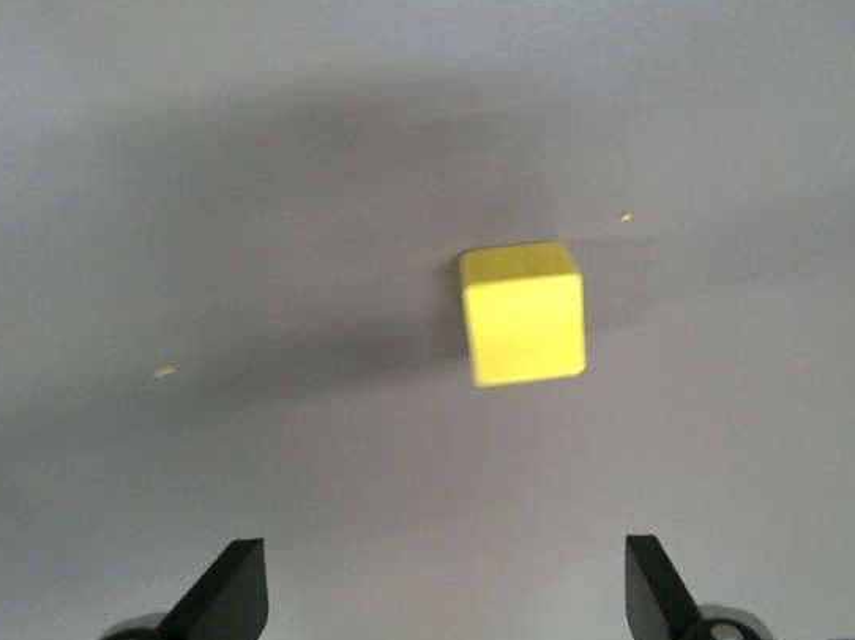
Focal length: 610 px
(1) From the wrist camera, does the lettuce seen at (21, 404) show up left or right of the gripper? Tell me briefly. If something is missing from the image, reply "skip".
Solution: skip
